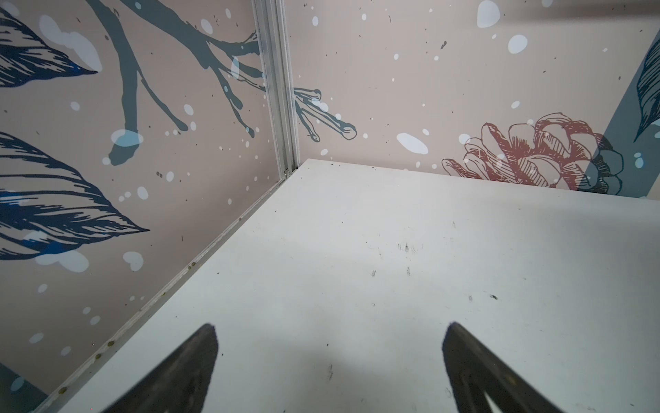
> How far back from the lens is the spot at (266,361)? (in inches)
7.8 inches
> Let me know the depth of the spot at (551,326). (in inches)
8.3 inches
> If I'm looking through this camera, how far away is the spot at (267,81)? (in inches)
18.1 inches
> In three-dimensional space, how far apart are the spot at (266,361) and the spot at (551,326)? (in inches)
10.2 inches
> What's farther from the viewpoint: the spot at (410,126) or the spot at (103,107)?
The spot at (410,126)
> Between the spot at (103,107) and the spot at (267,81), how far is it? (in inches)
11.1 inches
